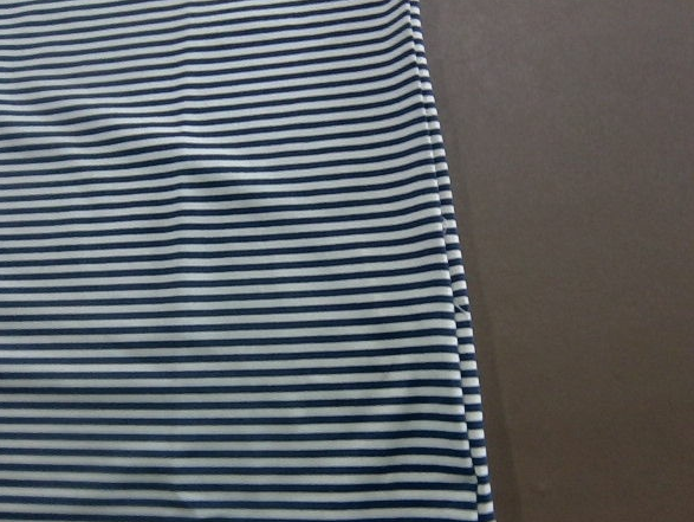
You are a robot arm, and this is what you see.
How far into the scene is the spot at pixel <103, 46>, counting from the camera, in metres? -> Approx. 0.275 metres.
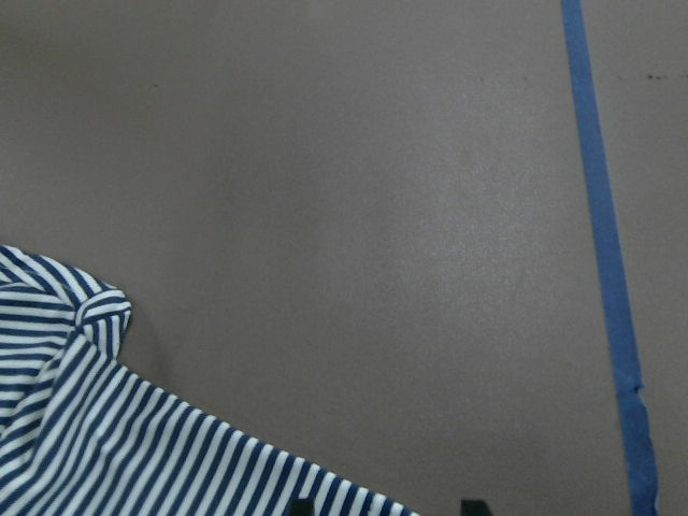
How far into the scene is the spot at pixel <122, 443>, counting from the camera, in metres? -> Approx. 0.189 metres.
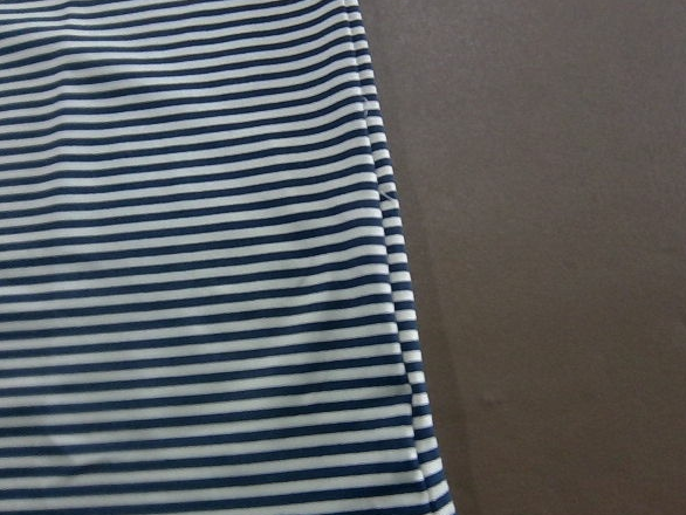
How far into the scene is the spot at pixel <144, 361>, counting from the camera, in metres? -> Approx. 0.176 metres.
